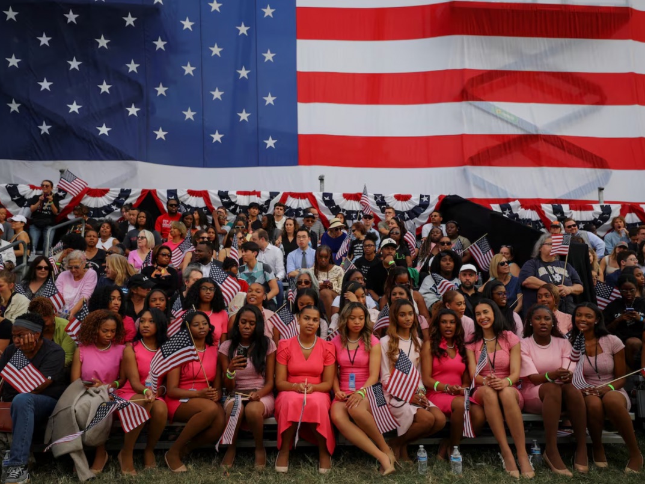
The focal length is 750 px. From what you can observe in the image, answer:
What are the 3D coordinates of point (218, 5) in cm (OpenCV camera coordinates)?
(-211, -480, 1530)

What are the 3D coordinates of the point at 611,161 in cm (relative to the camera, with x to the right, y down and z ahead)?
(599, -167, 1553)

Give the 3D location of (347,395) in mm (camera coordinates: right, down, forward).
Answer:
(203, 1266, 6193)

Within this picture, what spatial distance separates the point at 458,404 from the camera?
238 inches

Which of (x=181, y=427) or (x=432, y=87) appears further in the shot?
(x=432, y=87)

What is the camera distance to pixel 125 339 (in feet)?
22.3

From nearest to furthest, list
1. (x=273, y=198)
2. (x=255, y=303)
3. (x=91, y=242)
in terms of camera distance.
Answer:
(x=255, y=303) → (x=91, y=242) → (x=273, y=198)

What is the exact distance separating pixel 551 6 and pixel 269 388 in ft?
40.5

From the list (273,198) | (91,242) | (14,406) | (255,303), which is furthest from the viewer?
(273,198)

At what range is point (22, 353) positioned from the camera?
5.84m

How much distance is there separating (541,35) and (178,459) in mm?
12861

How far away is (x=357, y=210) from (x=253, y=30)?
4.54m

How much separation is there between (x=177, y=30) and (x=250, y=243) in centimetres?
769

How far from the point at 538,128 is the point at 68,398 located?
12132 mm

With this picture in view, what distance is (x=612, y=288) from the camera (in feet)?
26.5

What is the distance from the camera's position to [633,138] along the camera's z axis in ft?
51.6

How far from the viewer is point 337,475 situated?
5608 millimetres

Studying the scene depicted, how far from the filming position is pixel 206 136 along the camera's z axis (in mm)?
14930

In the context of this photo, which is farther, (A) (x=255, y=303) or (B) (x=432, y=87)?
(B) (x=432, y=87)

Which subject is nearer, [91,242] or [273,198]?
[91,242]

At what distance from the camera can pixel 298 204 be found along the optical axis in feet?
44.9

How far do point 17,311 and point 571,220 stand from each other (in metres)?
8.33

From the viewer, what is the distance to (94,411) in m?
5.83
